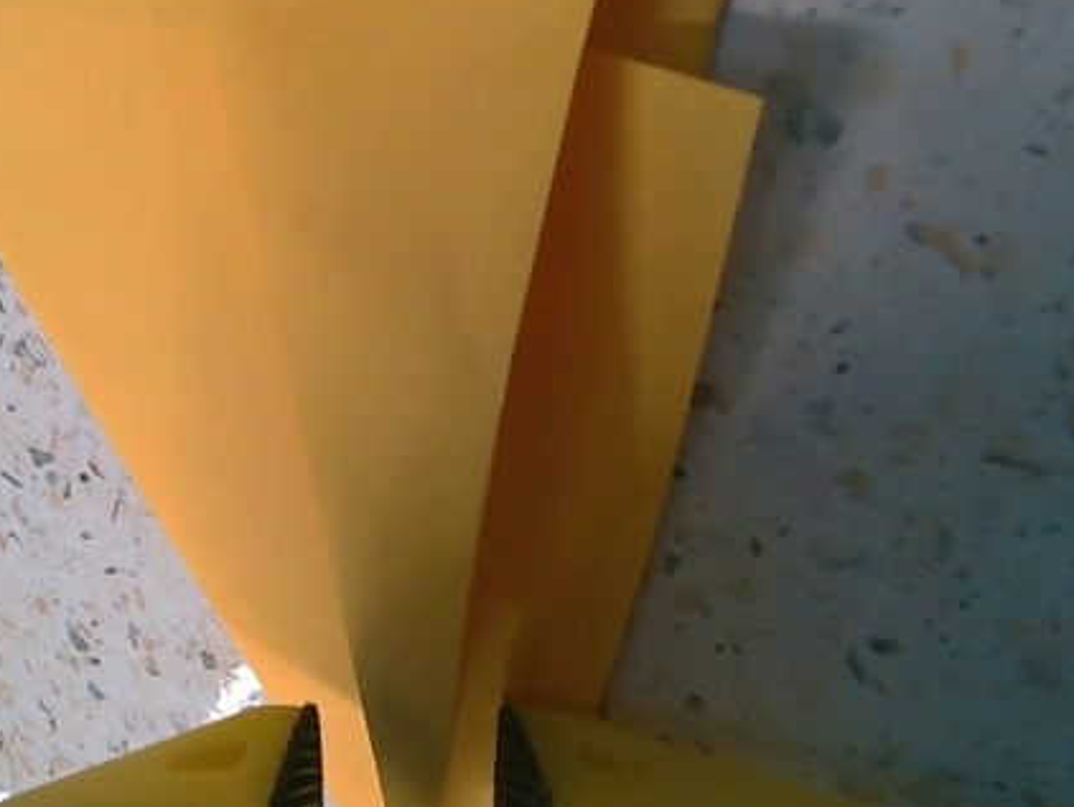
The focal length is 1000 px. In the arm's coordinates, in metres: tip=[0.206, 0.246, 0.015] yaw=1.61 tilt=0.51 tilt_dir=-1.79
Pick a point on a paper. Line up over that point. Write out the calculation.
Paper: pixel (227, 31)
Going straight down, the gripper lands at: (437, 717)
Error right in the picture: about -0.020 m
Error up in the picture: about 0.064 m
Picture right, in the arm's axes = (cos(yaw), sin(yaw)) = (cos(1.61), sin(1.61)) = (-0.039, 0.999)
Picture up, in the arm's axes = (-sin(yaw), cos(yaw)) = (-0.999, -0.039)
Move = error right * picture right + error up * picture up = -0.020 * (-0.039, 0.999) + 0.064 * (-0.999, -0.039) = (-0.063, -0.022) m
Goal = tip + move = (0.206, 0.246) + (-0.063, -0.022) = (0.143, 0.224) m
Length of the move = sqrt((-0.063)^2 + (-0.022)^2) = 0.067 m
Lined up to begin with (within 0.02 m)? 0.067 >= 0.02, so no
